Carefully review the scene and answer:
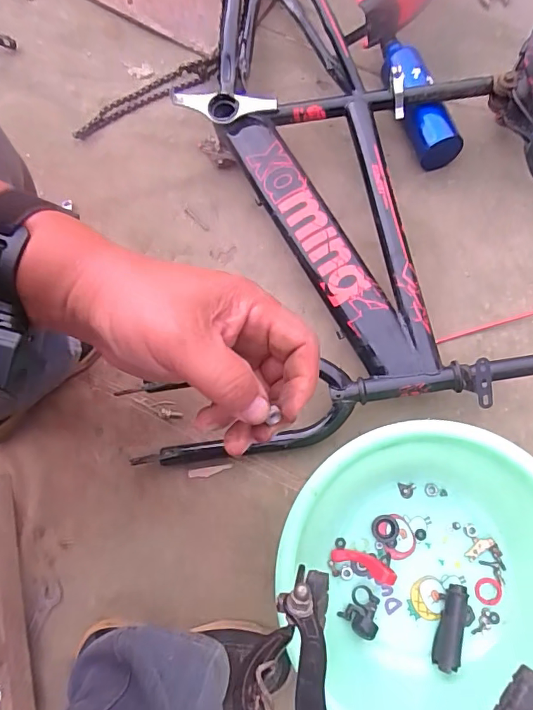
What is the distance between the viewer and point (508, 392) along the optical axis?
2.155 ft

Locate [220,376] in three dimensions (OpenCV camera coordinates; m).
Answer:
(-0.020, 0.011, 0.228)

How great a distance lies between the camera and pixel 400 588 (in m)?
0.605

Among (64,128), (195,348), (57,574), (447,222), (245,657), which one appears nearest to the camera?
(195,348)

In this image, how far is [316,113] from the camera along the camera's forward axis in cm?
73.6

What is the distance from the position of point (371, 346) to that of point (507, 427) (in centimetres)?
23.1

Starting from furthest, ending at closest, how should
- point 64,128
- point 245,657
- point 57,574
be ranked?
point 64,128 > point 57,574 > point 245,657

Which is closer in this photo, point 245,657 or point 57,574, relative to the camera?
point 245,657

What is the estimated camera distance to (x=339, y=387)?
2.081 ft

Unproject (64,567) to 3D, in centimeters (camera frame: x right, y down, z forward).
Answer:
(-27.3, 29.4, 66.4)

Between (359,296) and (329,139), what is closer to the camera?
(359,296)

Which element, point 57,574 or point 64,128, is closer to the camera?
point 57,574

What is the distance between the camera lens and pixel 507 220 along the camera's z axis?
28.15 inches

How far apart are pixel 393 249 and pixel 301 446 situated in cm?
30.4

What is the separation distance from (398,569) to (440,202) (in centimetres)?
56.0

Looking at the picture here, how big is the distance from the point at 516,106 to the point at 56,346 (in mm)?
716

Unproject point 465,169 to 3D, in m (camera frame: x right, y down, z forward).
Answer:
(0.322, -0.295, 0.756)

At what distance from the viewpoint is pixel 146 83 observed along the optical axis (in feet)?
2.913

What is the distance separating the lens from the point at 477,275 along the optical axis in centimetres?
71.0

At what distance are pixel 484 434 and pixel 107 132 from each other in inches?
30.37

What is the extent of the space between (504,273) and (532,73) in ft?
0.864

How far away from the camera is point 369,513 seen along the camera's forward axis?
0.635 m

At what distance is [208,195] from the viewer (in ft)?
2.667
